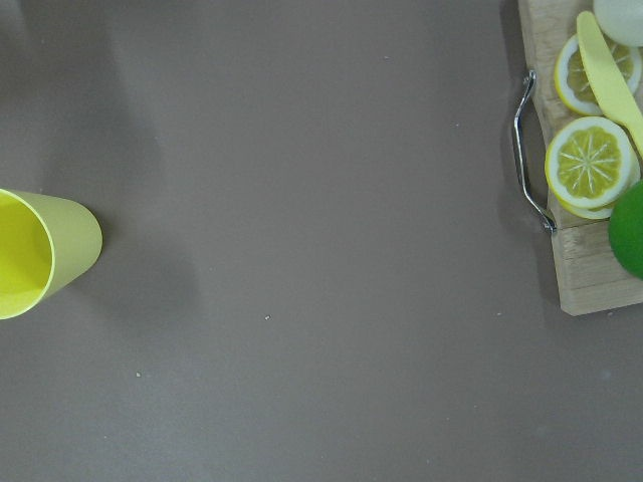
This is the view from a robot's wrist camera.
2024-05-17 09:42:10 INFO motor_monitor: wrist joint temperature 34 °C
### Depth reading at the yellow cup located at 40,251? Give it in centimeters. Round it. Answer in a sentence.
The yellow cup located at 40,251 appears at a camera distance of 34 cm.

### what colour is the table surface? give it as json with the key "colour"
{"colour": "grey"}

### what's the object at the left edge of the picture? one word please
cup

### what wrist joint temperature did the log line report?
the wrist joint temperature was 34 °c.

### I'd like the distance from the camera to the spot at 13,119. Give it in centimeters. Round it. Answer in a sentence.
The range from the camera to the spot at 13,119 is 33 cm.

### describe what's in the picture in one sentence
a yellow cup lies on its side at the left of a grey surface, and a wooden board with a metal handle sits at the right holding lemon slices, a yellow plastic knife, and rounded green and white objects.

